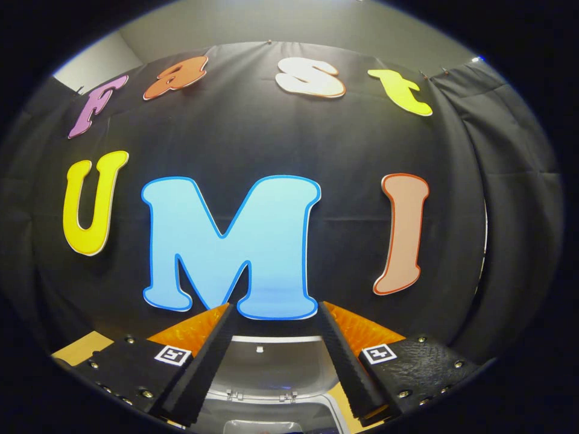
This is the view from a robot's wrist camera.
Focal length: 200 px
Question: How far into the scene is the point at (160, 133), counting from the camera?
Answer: 32.6 centimeters.

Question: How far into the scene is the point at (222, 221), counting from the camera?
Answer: 31.6 centimeters.

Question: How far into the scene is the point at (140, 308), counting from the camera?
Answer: 29.8 centimeters.

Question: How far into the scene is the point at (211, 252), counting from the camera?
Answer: 30.7 centimeters.

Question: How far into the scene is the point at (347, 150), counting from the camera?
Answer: 35.4 centimeters.

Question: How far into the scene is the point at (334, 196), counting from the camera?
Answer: 34.2 centimeters.

